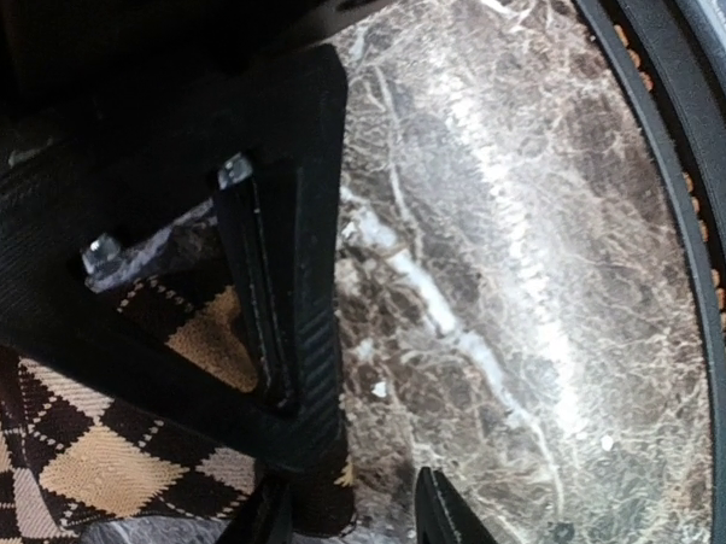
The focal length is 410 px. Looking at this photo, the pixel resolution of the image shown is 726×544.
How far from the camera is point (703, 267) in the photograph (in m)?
0.098

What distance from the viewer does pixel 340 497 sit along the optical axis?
0.099 m

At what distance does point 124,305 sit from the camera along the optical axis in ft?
0.332

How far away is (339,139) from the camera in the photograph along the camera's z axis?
64mm

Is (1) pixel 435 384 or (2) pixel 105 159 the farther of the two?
(1) pixel 435 384

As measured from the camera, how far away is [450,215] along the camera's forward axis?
0.103 meters

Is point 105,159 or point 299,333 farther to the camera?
point 299,333

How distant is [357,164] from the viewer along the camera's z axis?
10.4cm

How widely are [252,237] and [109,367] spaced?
1.52 inches

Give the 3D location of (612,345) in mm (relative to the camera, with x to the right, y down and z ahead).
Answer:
(70, 20, 101)

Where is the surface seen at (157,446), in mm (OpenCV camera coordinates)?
(-59, 50, 102)

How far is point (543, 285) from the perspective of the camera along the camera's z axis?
10.2 centimetres

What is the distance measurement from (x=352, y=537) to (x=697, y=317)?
0.408ft

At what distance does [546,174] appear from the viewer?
101 millimetres

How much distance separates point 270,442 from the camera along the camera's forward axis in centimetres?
7.5

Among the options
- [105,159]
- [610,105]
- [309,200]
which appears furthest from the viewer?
[610,105]

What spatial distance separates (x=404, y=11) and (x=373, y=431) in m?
0.117

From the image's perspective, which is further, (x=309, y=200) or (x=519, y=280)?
(x=519, y=280)

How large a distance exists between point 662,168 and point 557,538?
118 mm

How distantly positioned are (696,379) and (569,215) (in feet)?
0.231

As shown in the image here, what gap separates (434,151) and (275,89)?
6.0 cm

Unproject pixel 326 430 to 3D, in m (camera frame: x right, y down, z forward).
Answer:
(-0.008, 0.034, 0.084)

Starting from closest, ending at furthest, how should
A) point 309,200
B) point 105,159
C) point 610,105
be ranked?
1. point 105,159
2. point 309,200
3. point 610,105
